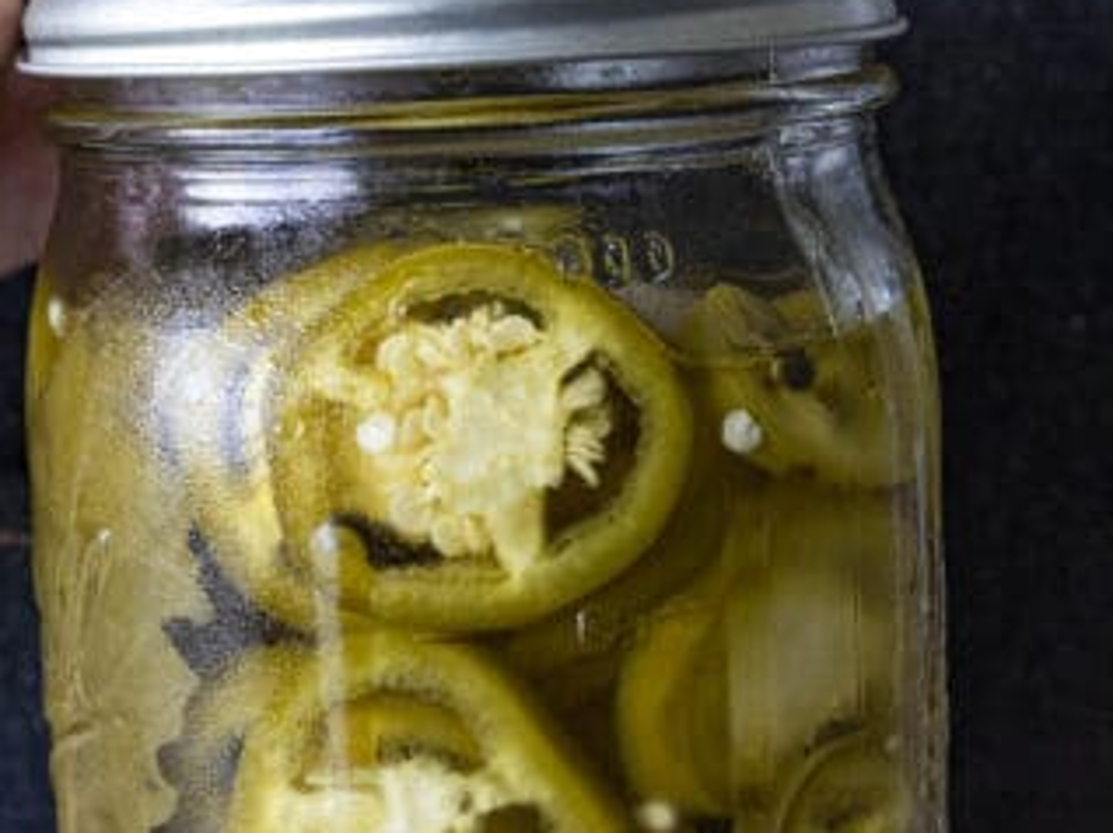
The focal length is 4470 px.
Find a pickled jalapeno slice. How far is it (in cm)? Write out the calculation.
Pixel: (477, 442)
Edge pixels: (278, 509), (677, 372)
Size in pixels = √((677 - 278)² + (509 - 372)²) = 422 px
Real size ≈ 3.9 cm
Distance from the camera = focal length · real size / size in pixels = 4470 · 3.9 / 422 = 41.3 cm
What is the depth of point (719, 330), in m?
0.423
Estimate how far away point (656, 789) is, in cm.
42.1
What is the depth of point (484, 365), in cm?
41.2
